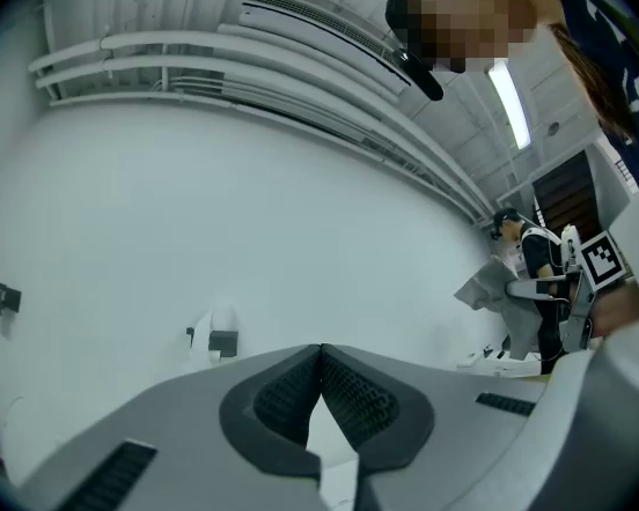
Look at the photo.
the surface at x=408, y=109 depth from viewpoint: 141 centimeters.
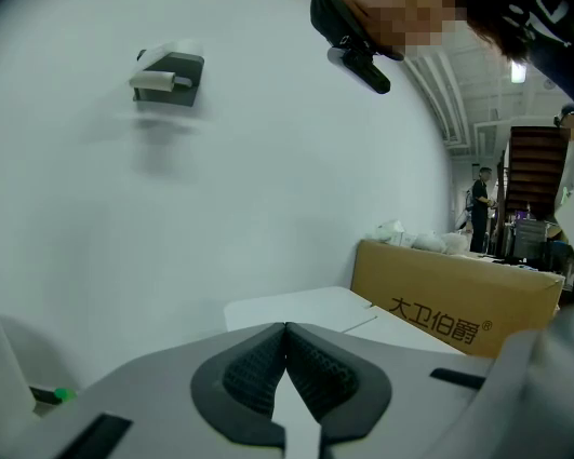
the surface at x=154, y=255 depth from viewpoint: 37 centimeters.
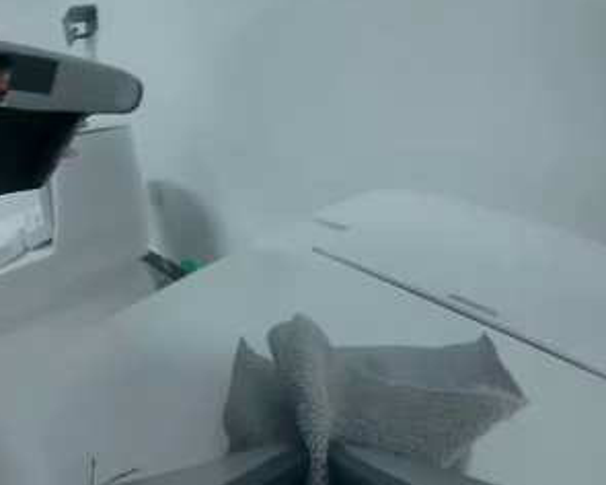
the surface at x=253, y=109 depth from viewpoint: 67 centimeters.
